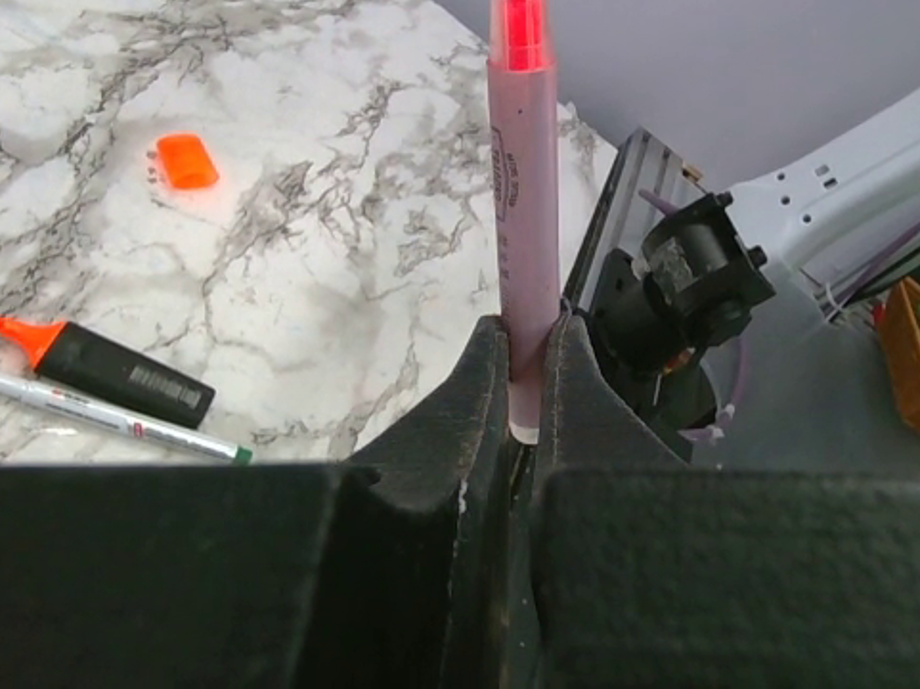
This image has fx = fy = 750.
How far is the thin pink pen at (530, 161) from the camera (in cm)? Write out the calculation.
Physical size ≈ 1.0 cm
Endpoints: (494, 163), (555, 161)
Size in the image = sqrt((555 - 494)^2 + (163 - 161)^2) = 61 px
Depth = focal length * physical size / size in the image = 750 * 1.0 / 61 = 12.3 cm
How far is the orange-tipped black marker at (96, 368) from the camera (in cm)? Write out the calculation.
Physical size ≈ 2.5 cm
Endpoints: (87, 394), (108, 340)
Size in the image = sqrt((108 - 87)^2 + (394 - 340)^2) = 58 px
Depth = focal length * physical size / size in the image = 750 * 2.5 / 58 = 32.3 cm
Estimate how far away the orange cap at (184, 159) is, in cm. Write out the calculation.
Physical size ≈ 3.8 cm
Endpoints: (171, 133), (198, 188)
Size in the image = sqrt((198 - 171)^2 + (188 - 133)^2) = 61 px
Depth = focal length * physical size / size in the image = 750 * 3.8 / 61 = 46.7 cm
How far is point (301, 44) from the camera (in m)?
0.58
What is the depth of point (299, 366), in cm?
42.0
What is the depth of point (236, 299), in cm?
42.0
